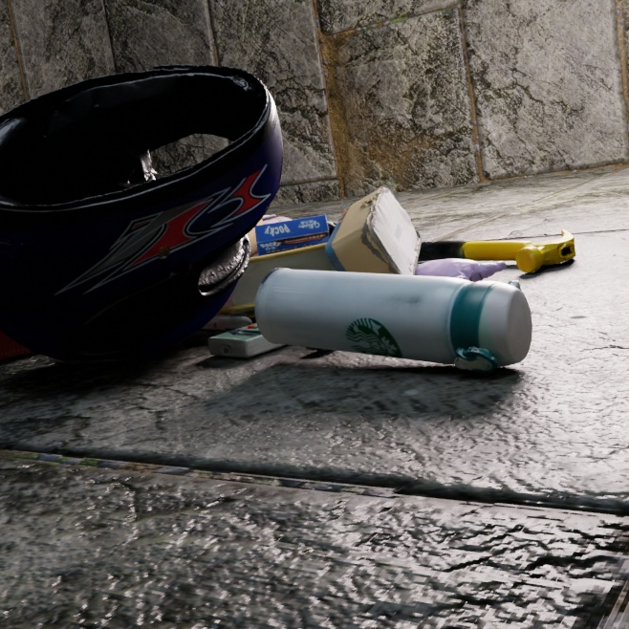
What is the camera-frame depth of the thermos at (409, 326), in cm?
68.1
